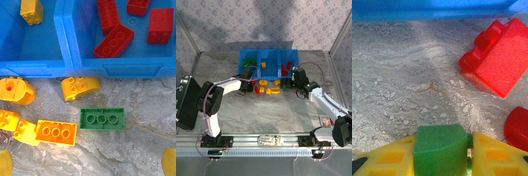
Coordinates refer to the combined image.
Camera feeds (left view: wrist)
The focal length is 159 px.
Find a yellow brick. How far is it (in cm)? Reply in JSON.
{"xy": [31, 11], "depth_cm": 29.7}
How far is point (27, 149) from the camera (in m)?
0.264
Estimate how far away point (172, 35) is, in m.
0.246
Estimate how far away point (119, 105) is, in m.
0.246
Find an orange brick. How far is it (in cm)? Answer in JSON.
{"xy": [56, 132], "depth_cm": 24.0}
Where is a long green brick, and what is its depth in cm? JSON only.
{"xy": [102, 119], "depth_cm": 22.9}
